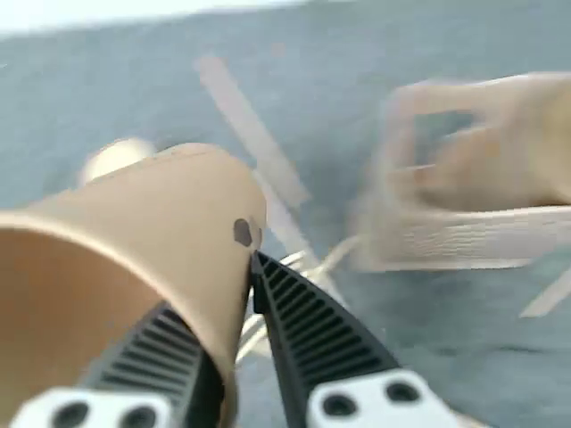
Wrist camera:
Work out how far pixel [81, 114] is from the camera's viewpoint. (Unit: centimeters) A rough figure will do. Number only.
42
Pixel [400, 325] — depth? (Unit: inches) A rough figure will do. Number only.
13
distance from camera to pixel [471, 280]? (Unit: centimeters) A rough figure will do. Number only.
34
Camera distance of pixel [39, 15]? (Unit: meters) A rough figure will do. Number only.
0.44
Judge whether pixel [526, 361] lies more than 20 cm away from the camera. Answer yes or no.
yes
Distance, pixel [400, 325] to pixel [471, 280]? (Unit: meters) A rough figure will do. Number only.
0.07
